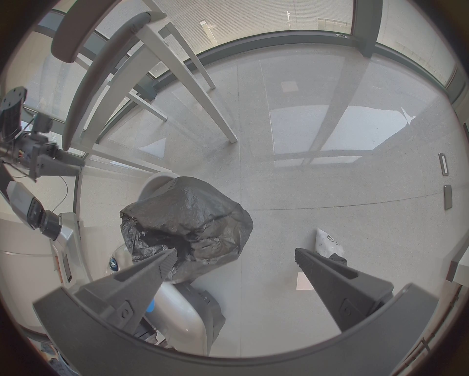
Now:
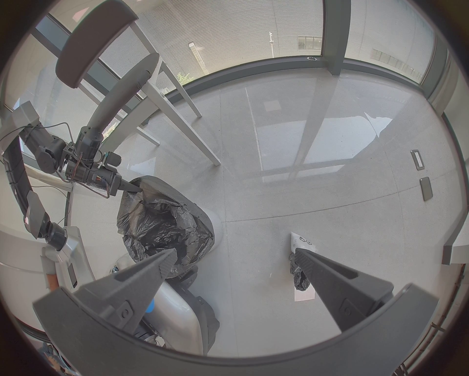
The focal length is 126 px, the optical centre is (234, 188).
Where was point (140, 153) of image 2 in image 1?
[146, 130]
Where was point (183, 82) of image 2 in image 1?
[196, 52]
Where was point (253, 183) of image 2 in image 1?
[276, 166]
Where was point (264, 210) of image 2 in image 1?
[287, 200]
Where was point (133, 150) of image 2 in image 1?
[139, 128]
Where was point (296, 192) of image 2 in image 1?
[325, 181]
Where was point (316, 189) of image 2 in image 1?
[348, 180]
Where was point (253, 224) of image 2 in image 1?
[273, 215]
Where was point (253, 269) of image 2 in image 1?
[268, 266]
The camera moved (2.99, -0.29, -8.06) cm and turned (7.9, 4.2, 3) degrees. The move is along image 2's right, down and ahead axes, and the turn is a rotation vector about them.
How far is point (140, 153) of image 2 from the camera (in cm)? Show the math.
Same point in image 1: (146, 130)
Lens distortion: too large to triangulate
Depth ≈ 80.0 cm
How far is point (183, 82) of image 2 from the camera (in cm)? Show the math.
Same point in image 1: (196, 52)
Lens distortion: too large to triangulate
Depth ≈ 74.7 cm
